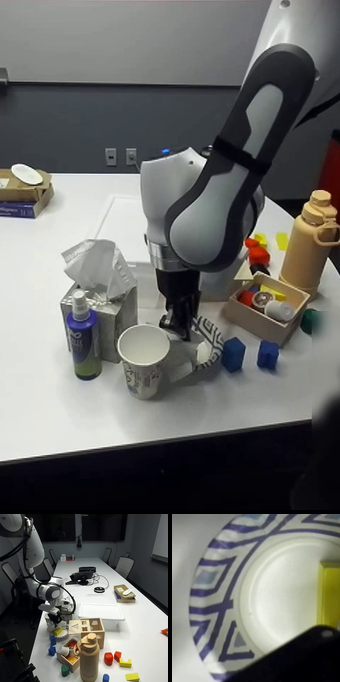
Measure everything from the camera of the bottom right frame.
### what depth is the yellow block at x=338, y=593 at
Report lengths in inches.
7.6 in

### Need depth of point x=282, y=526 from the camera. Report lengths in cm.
20.7 cm

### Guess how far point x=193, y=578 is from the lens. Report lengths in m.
0.219 m

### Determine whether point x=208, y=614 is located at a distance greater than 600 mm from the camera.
No

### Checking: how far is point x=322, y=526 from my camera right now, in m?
0.205 m

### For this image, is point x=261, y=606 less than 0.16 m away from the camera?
No

